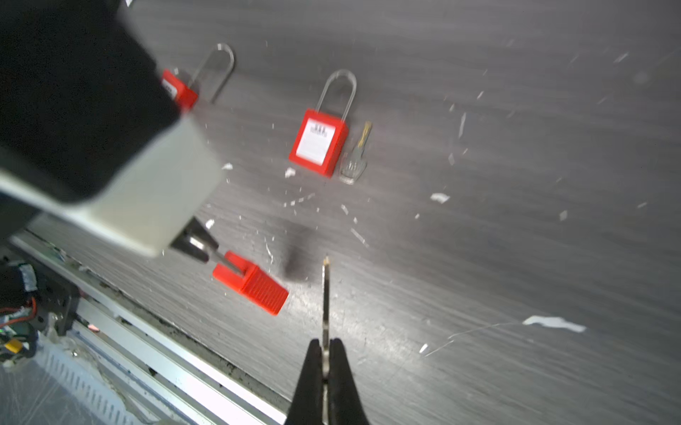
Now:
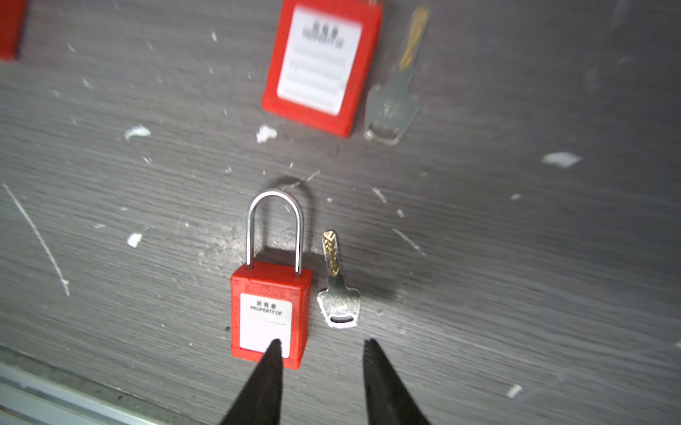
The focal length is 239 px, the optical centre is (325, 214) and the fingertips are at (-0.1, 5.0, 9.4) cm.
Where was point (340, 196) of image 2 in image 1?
[324, 208]
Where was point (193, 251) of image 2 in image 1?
[240, 233]
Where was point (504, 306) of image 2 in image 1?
[414, 284]
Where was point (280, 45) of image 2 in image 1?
[300, 133]
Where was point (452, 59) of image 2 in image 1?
[382, 144]
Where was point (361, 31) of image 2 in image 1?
[335, 130]
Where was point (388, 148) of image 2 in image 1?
[350, 185]
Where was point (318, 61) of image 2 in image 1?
[316, 141]
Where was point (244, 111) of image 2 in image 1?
[280, 160]
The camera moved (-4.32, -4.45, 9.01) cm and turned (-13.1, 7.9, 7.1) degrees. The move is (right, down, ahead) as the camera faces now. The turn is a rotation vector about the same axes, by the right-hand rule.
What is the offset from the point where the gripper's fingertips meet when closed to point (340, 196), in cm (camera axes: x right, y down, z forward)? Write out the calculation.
Match in image 1: (324, 208)
Lens distortion: small
Corrected for the turn = (324, 208) rotated by (13.1, -7.9, -7.1) degrees = (286, 154)
Shift in x = 286 − 340 = -54 px
Pixels from centre = 286 − 325 = -39 px
Depth = (focal length × move right − pixels from centre × move ahead) ÷ shift = (239 × (-4.32) − (-39) × 9.01) ÷ (-54) = (-1032.48 − (-351.39)) ÷ (-54) = -681.09 ÷ (-54) = 12.6 cm
Right of the camera = (x − centre x) × depth ÷ focal length = (340 − 325) × 12.6 ÷ 239 = 0.8 cm
Down from the camera = (y − centre y) × depth ÷ focal length = (196 − 214) × 12.6 ÷ 239 = -0.9 cm
Offset = (right, down, depth) − fingertips = (0.8, -0.9, 12.6) − (-0.1, 5.0, 9.4) = (0.9, -5.9, 3.2) cm
Is that point where the fingertips would close? no
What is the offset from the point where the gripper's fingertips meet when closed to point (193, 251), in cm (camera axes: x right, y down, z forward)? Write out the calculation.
Match in image 1: (240, 233)
Lens distortion: small
Corrected for the turn = (240, 233) rotated by (13.1, -7.9, -7.1) degrees = (200, 191)
Shift in y = 191 − 251 = -60 px
Pixels from centre = 191 − 214 = -23 px
Depth = (focal length × move down − pixels from centre × move ahead) ÷ shift = (239 × (-4.45) − (-23) × 9.01) ÷ (-60) = (-1063.55 − (-207.23)) ÷ (-60) = -856.32 ÷ (-60) = 14.3 cm
Right of the camera ≈ -7.9 cm
Down from the camera ≈ 2.0 cm
Offset = (right, down, depth) − fingertips = (-7.9, 2.0, 14.3) − (-0.1, 5.0, 9.4) = (-7.8, -3.0, 4.9) cm
Is that point where the fingertips would close? no
